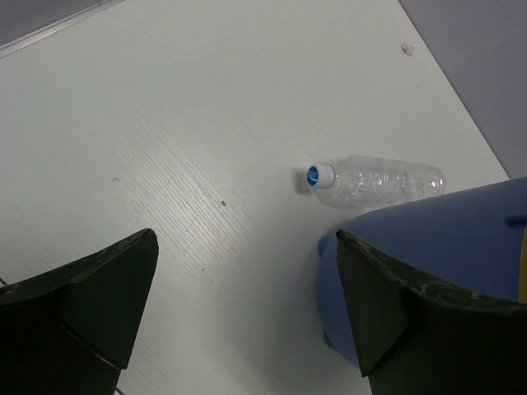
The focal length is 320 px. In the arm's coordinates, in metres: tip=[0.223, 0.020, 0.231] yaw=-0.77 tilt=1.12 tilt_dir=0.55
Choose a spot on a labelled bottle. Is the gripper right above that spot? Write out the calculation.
Labelled bottle: pixel (361, 181)
Going straight down, the gripper lands at: (159, 248)
Offset right in the picture ≈ 0.230 m
Offset up in the picture ≈ 0.084 m
Picture right, in the arm's axes = (cos(yaw), sin(yaw)) = (cos(-0.77), sin(-0.77)) = (0.718, -0.696)
Picture up, in the arm's axes = (-sin(yaw), cos(yaw)) = (0.696, 0.718)
Move = offset right · picture right + offset up · picture up = 0.230 · (0.718, -0.696) + 0.084 · (0.696, 0.718) = (0.224, -0.100) m
Goal = tip + move = (0.223, 0.020) + (0.224, -0.100) = (0.447, -0.080) m
Length of the move = √(0.224² + (-0.100)²) = 0.245 m
Lined up (within 0.02 m)? 0.245 ≥ 0.02, so no
